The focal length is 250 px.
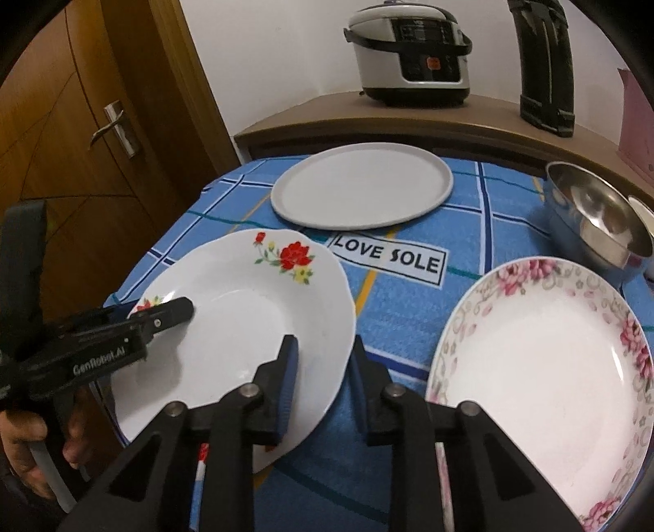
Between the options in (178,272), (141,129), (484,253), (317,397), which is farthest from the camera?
(141,129)

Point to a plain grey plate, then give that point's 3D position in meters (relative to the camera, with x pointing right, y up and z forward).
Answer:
(361, 186), at (0.046, 0.099, 0.251)

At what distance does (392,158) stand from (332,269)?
22.4cm

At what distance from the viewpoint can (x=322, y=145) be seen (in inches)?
15.06

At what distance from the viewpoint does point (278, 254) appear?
0.170 metres

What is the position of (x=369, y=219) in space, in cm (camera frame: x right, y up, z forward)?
(4.4, 5.2, 20.9)

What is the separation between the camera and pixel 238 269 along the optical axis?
0.182m

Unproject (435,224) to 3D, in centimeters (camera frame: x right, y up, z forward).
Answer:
(9.7, 4.7, 19.0)

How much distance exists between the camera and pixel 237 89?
39.9cm

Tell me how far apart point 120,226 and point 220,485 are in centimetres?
62.7

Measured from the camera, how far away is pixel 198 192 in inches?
20.21

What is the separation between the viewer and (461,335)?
0.351 feet

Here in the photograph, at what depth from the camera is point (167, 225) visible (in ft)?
1.845

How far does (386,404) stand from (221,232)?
0.245 metres

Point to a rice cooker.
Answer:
[410, 51]

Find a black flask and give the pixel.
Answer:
[545, 65]

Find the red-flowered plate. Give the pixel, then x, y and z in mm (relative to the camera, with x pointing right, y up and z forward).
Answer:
(241, 327), at (-52, -32, 161)

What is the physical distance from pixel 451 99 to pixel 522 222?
0.286 meters

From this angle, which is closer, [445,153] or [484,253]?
[484,253]

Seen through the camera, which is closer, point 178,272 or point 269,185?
point 178,272

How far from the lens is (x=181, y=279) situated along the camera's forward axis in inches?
7.19

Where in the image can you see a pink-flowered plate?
(539, 368)

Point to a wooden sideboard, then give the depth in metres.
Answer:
(470, 118), 0.257 metres
